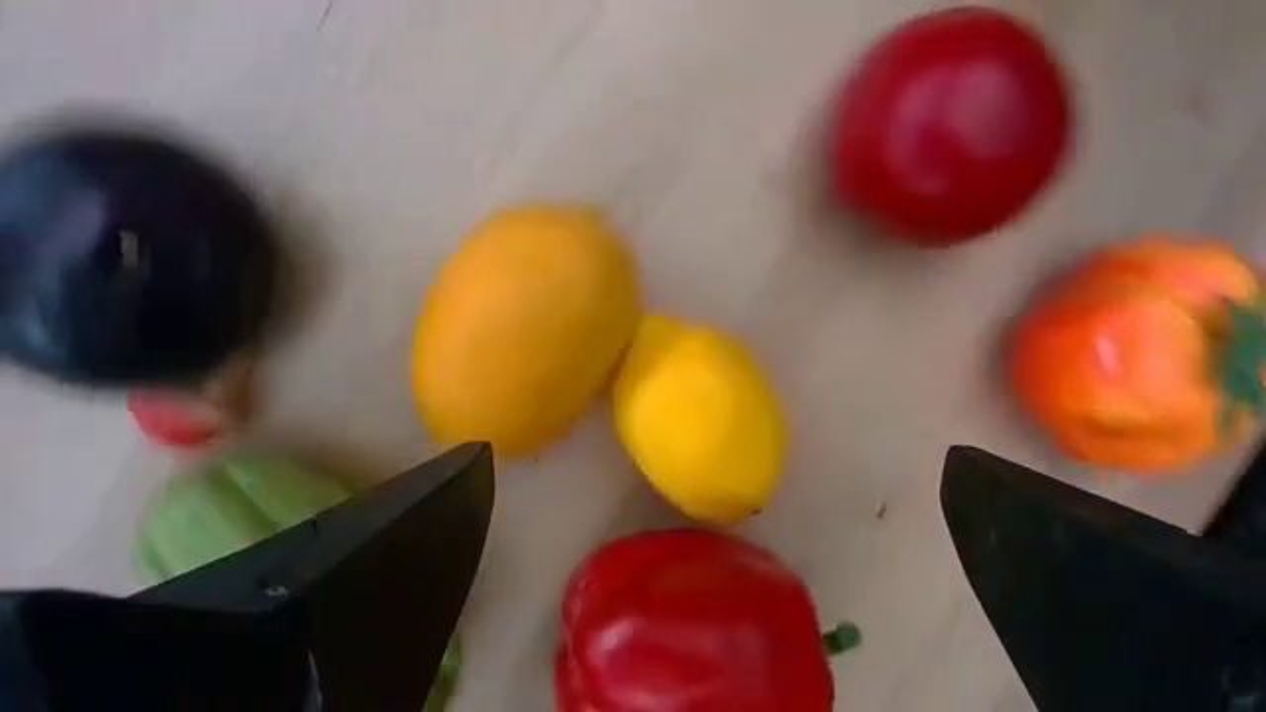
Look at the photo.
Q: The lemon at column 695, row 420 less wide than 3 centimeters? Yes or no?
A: no
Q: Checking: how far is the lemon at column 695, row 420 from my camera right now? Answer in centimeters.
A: 18.0 centimeters
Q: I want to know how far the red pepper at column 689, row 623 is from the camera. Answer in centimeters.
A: 17.3 centimeters
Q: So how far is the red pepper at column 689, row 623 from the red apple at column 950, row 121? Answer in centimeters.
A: 15.2 centimeters
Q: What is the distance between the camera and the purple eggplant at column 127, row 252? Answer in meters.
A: 0.142 meters
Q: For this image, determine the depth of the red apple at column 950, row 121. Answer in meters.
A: 0.171 meters
